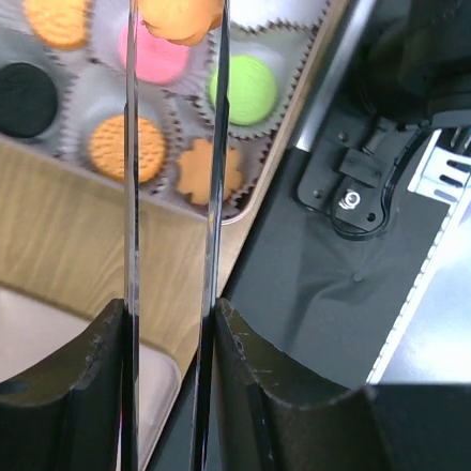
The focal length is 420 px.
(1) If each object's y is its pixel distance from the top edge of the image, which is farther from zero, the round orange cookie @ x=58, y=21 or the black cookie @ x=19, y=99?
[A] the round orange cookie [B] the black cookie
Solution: [B] the black cookie
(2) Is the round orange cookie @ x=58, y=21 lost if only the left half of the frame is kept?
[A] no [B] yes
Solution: [A] no
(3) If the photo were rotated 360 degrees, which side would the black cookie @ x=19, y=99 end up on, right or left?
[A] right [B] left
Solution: [B] left
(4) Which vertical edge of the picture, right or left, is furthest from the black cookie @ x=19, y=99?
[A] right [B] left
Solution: [A] right
